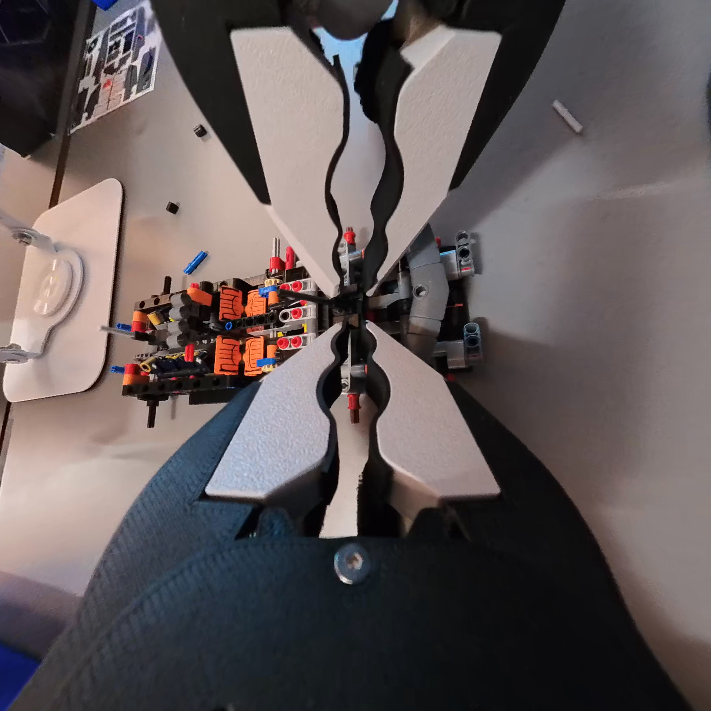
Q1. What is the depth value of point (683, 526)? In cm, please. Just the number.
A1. 12.0

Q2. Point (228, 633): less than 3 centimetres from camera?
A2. No.

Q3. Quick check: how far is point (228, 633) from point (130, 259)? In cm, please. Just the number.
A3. 34.2

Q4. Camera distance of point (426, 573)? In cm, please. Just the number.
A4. 4.8

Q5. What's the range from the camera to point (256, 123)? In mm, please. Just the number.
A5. 79

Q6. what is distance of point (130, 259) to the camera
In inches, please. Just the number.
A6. 11.3

